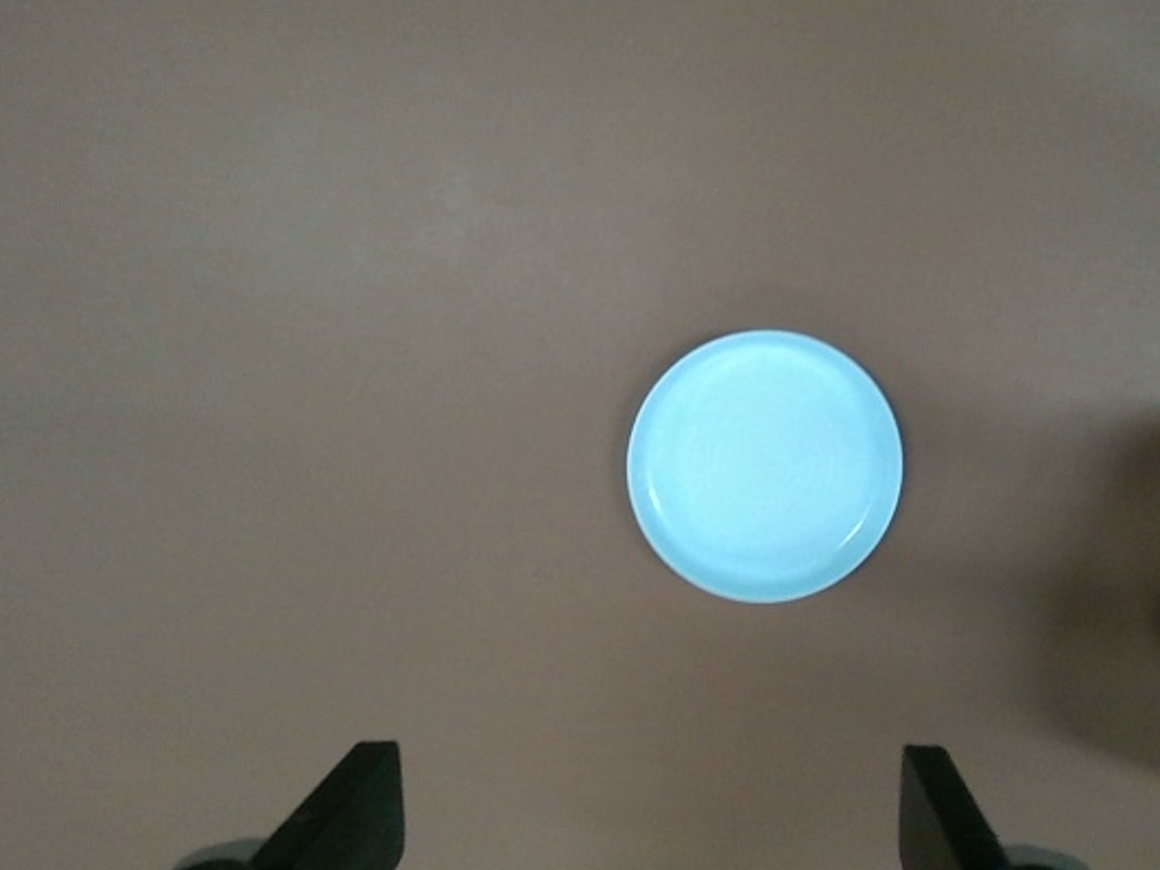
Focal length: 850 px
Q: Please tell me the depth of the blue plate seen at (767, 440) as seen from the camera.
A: Somewhere near 58.3 cm.
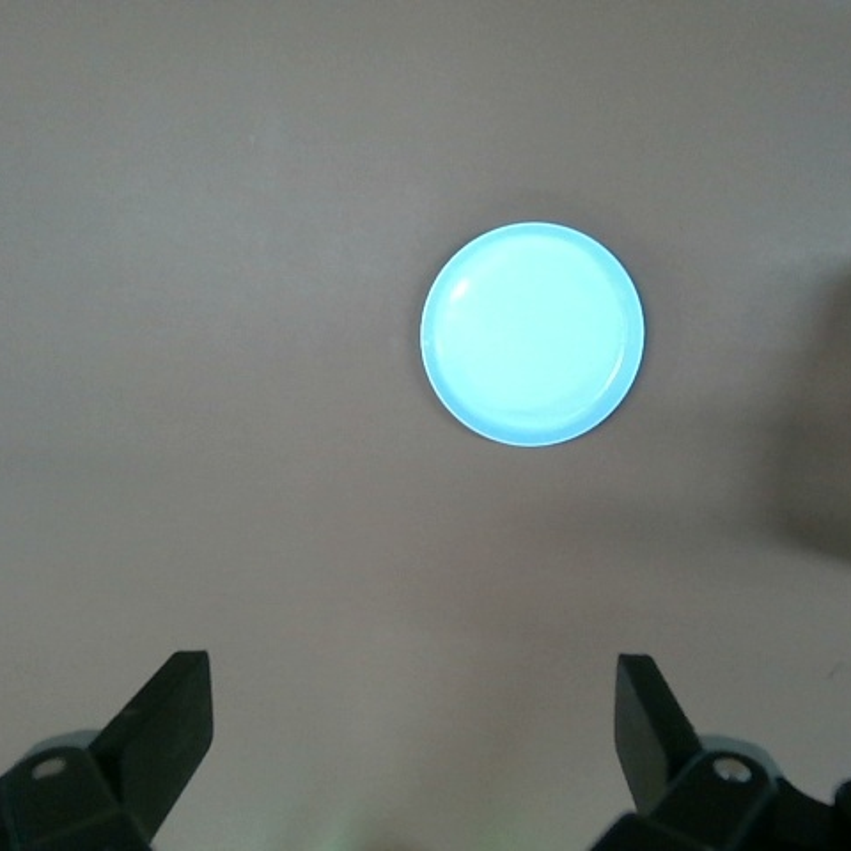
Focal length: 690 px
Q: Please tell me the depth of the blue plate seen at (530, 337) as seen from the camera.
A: Somewhere near 58.6 cm.
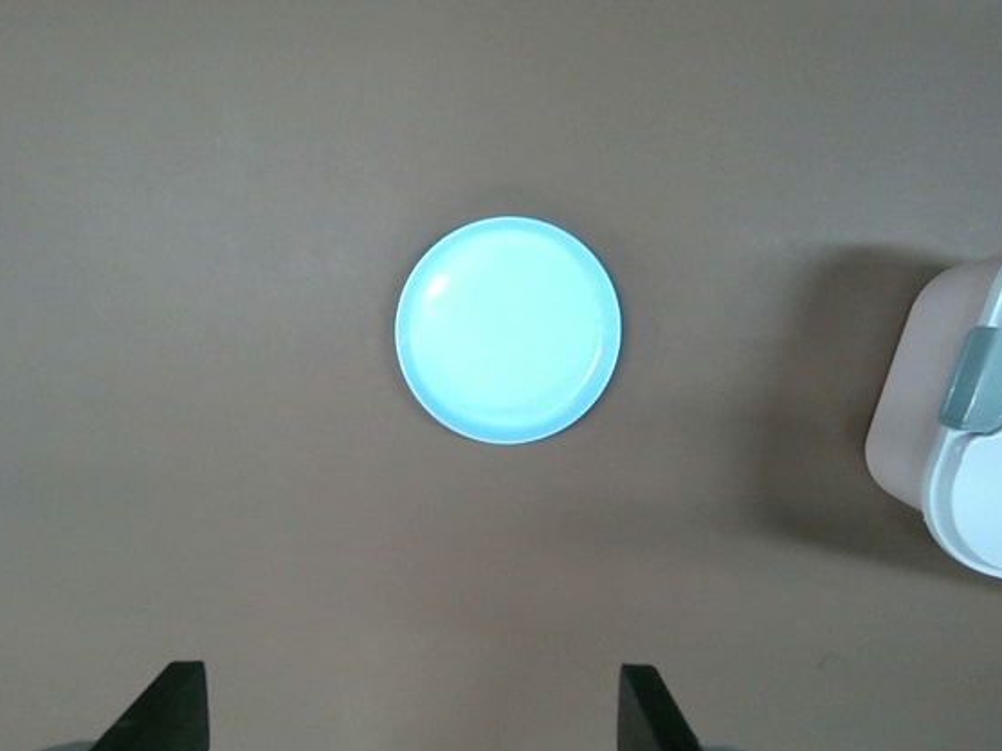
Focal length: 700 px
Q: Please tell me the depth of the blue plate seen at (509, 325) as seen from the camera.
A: Somewhere near 58.7 cm.
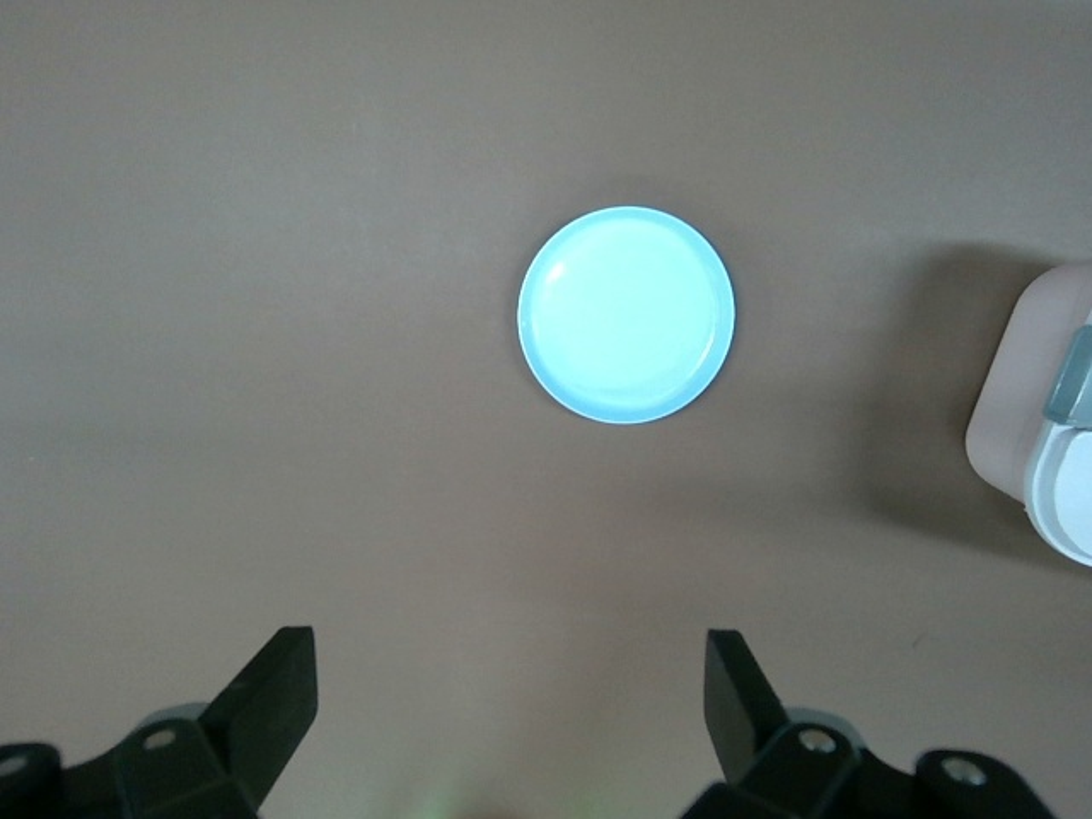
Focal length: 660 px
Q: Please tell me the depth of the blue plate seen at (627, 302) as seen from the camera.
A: Somewhere near 57.9 cm.
